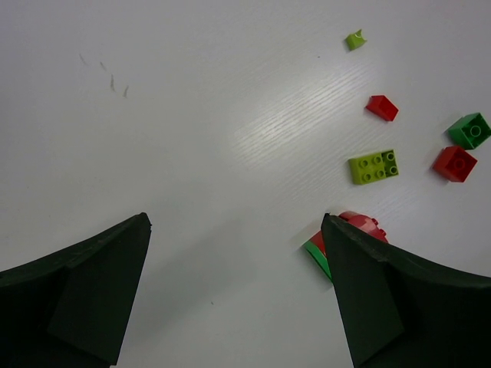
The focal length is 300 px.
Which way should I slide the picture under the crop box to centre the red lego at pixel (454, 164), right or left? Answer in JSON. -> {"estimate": "left"}
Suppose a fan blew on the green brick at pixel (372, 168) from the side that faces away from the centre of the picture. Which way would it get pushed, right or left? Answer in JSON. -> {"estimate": "left"}
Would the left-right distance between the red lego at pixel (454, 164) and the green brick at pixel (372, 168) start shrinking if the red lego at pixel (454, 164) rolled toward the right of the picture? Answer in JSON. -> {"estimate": "no"}
